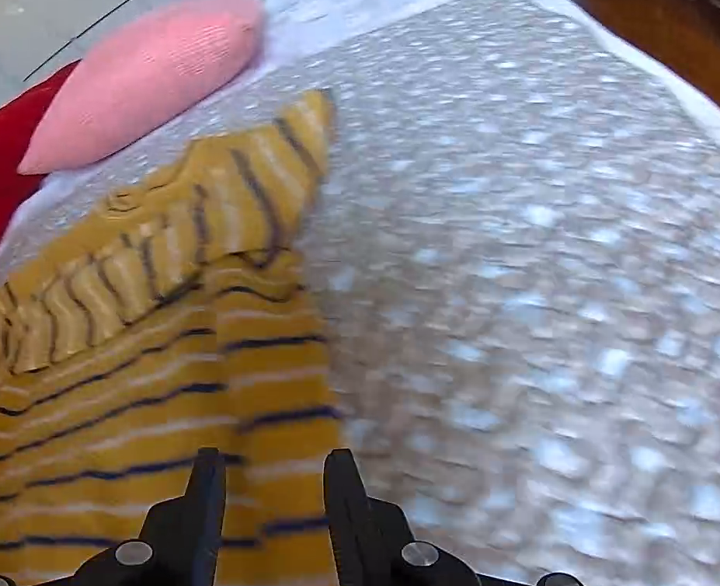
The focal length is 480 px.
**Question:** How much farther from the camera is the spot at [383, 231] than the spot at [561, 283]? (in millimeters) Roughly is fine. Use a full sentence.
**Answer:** Depth-wise, the spot at [383, 231] exceeds the spot at [561, 283] by 69 millimeters.

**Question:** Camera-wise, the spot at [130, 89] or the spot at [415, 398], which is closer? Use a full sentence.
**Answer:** In the depth comparison of the spot at [130, 89] and the spot at [415, 398], the closer one is the spot at [415, 398].

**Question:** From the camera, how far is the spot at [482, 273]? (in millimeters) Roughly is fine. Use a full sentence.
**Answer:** Looking through the camera, the spot at [482, 273] is about 204 millimeters away.

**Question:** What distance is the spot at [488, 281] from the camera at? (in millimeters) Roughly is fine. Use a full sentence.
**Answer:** From where the picture was taken, the spot at [488, 281] is about 200 millimeters away.

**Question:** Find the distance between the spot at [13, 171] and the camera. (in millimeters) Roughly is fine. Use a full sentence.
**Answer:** In this image, the depth of the spot at [13, 171] is roughly 711 millimeters.

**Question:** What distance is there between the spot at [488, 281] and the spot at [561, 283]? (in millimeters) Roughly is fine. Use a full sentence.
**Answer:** The actual distance between the spot at [488, 281] and the spot at [561, 283] is close to 32 millimeters.

